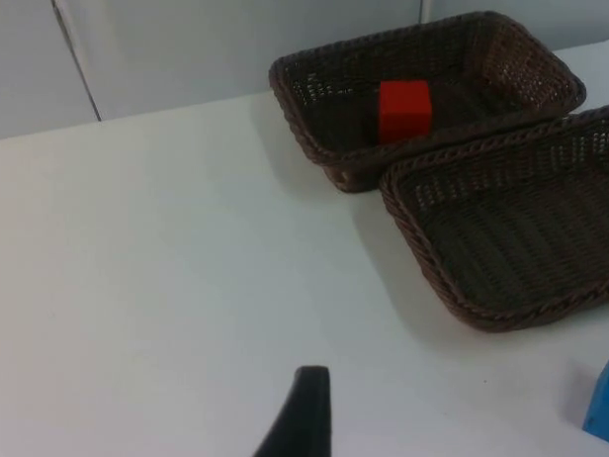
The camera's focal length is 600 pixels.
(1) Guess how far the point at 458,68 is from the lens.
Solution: 72.6 centimeters.
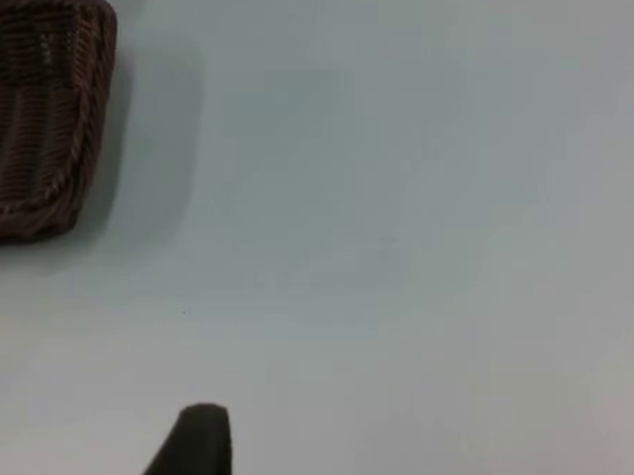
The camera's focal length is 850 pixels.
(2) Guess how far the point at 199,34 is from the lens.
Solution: 62.0 centimeters.
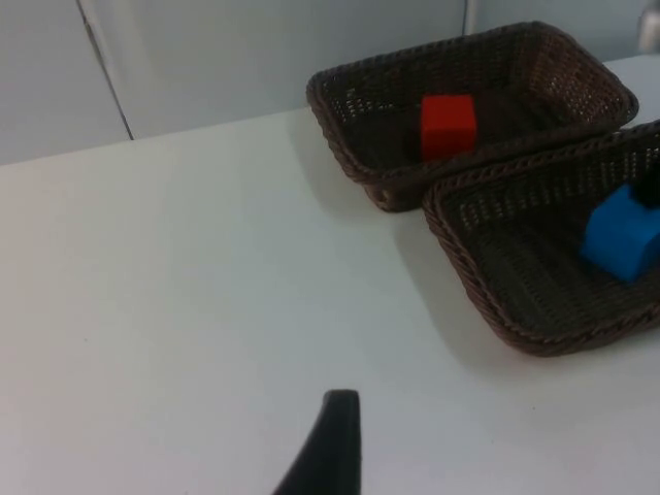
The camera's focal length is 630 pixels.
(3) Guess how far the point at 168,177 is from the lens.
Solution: 68.6 centimeters.
